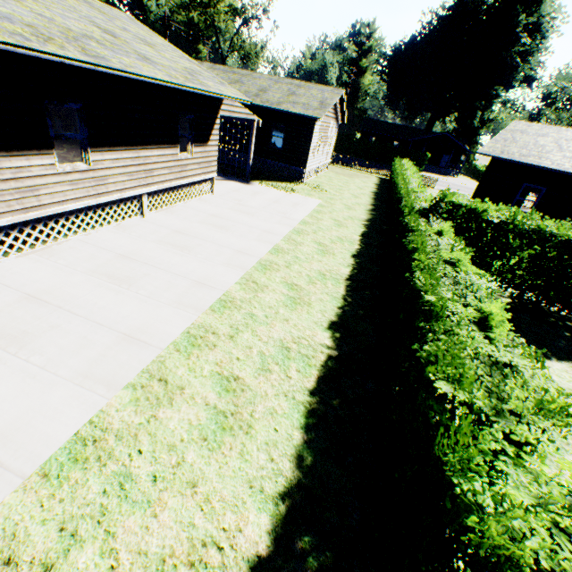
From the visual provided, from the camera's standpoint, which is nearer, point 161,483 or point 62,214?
point 161,483

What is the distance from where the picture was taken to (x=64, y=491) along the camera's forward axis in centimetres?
347

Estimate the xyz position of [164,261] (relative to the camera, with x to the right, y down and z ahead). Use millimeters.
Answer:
(-3602, -726, 8445)

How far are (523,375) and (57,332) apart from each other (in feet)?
25.1

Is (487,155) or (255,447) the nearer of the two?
(255,447)

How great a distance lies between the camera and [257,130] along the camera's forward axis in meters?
21.2

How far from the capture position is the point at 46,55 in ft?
17.7

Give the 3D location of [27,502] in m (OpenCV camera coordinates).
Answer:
(-3.00, 2.52, 3.32)

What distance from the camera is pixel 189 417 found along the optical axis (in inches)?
179

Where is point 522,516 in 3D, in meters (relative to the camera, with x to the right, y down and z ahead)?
(1.84, 1.79, 2.22)

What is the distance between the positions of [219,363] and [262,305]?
7.44 ft

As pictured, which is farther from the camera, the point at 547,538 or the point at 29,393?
the point at 29,393

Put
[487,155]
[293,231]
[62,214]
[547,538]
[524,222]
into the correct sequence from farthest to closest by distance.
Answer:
1. [487,155]
2. [293,231]
3. [524,222]
4. [62,214]
5. [547,538]

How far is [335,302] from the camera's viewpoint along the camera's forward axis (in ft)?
27.2

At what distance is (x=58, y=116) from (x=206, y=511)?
68.6ft

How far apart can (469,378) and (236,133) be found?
23196mm

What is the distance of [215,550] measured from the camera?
10.7 ft

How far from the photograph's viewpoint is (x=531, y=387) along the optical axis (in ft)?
10.6

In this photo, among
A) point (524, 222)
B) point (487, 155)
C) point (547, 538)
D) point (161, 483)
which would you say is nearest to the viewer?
point (547, 538)

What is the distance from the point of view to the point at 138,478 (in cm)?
373

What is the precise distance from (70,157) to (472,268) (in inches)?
616

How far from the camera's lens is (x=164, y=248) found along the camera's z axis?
9.14 meters

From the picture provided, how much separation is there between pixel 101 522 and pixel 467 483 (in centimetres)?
390
